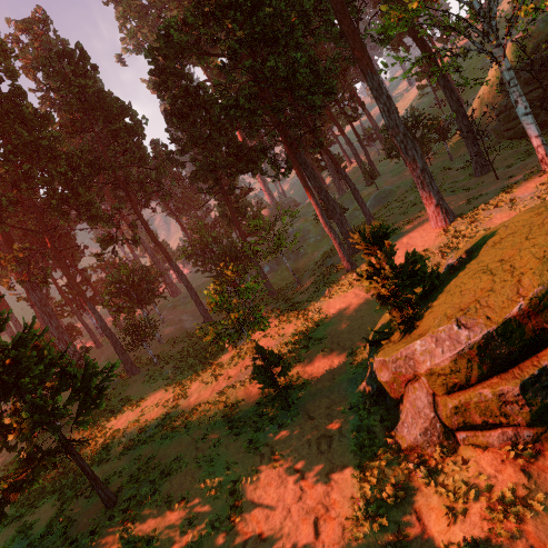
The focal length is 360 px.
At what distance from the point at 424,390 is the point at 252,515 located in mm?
7345

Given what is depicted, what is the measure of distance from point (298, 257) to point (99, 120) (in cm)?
2636

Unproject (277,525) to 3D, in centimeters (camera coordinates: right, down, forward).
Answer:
(9, 813, 1178)

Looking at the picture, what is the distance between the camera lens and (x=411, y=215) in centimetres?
2840

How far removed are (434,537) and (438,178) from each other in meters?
31.3

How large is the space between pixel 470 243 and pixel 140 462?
1784cm

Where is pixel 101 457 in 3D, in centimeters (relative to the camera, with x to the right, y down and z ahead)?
(-982, 1041, 2015)

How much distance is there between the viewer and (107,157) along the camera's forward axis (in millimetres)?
34064

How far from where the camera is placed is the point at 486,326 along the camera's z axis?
880 cm

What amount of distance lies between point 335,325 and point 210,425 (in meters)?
8.66

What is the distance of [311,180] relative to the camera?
27761 mm

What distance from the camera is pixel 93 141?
117 ft

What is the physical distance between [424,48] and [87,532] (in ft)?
117

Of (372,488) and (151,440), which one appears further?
(151,440)

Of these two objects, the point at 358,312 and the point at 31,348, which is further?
the point at 358,312

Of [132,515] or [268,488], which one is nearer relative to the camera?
[268,488]

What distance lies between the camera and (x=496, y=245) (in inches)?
415

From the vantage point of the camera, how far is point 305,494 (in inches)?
485

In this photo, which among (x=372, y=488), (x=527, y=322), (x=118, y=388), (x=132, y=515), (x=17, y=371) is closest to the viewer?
(x=527, y=322)

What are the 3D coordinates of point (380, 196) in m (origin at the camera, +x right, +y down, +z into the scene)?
(11.96, -8.80, 40.32)

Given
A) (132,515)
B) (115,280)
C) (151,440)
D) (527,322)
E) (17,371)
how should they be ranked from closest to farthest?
(527,322) < (17,371) < (132,515) < (151,440) < (115,280)

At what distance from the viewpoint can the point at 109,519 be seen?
15.1 metres

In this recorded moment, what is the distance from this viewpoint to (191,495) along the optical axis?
47.8 feet
